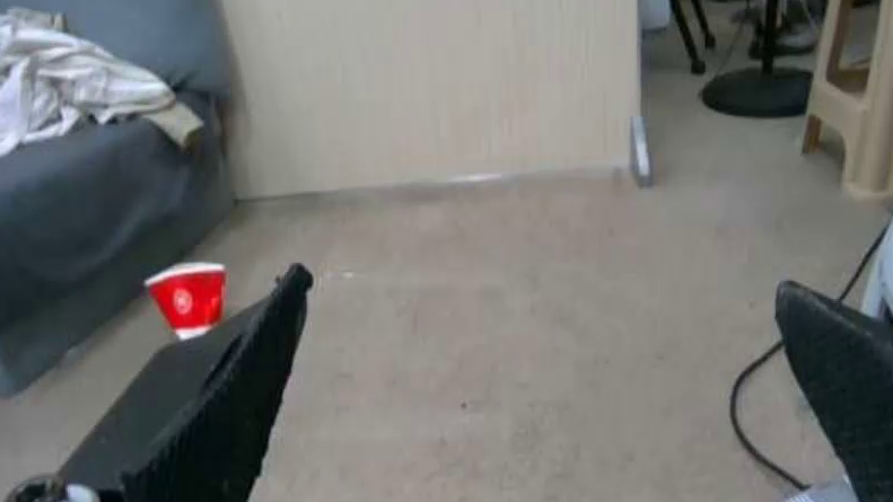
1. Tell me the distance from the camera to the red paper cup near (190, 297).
about 108.0 cm
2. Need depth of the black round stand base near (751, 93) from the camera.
about 175.1 cm
